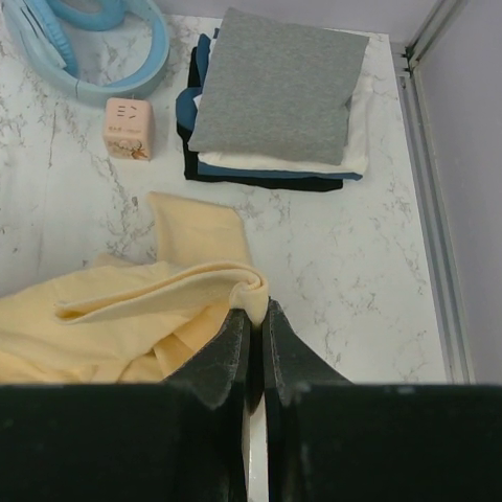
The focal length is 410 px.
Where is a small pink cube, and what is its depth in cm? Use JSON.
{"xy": [129, 122], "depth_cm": 50.6}
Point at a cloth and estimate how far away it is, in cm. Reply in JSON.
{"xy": [281, 78], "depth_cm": 50.5}
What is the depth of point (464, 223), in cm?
61.0
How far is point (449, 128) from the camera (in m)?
0.644
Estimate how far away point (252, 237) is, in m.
0.549
